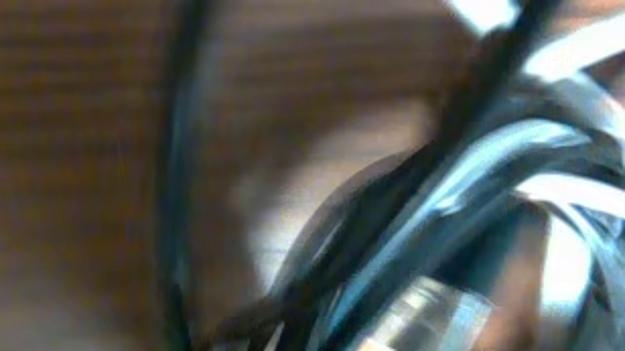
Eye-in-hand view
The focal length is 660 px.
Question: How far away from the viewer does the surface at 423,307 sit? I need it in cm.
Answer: 11.1 cm

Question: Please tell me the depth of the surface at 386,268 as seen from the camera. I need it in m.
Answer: 0.101 m

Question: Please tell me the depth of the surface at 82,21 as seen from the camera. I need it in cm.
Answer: 7.6 cm

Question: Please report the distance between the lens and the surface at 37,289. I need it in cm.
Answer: 8.3 cm

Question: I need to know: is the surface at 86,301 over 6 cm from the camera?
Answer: yes

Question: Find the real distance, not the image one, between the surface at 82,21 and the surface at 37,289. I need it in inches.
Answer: 1.4 in

